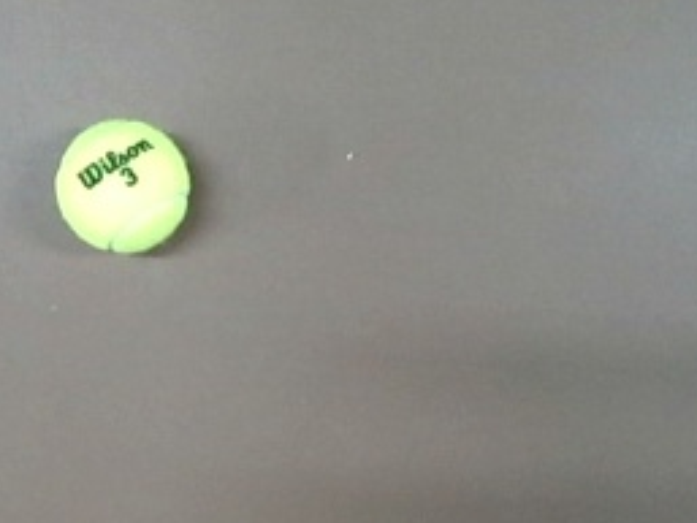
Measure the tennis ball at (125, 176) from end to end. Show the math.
Actual size ≈ 6.4 cm
Endpoints: (108, 247), (139, 123)
Size in pixels = √((139 - 108)² + (247 - 123)²) = 128 px
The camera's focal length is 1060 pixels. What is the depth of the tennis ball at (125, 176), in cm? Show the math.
Depth = focal length · actual size / size in pixels = 1060 · 6.4 / 128 = 53.0 cm
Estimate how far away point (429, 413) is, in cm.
59.5
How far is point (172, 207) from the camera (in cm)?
53.4
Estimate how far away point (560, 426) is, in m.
0.594
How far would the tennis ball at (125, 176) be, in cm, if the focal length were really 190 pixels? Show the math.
Depth = focal length · actual size / size in pixels = 190 · 6.4 / 128 = 9.5 cm
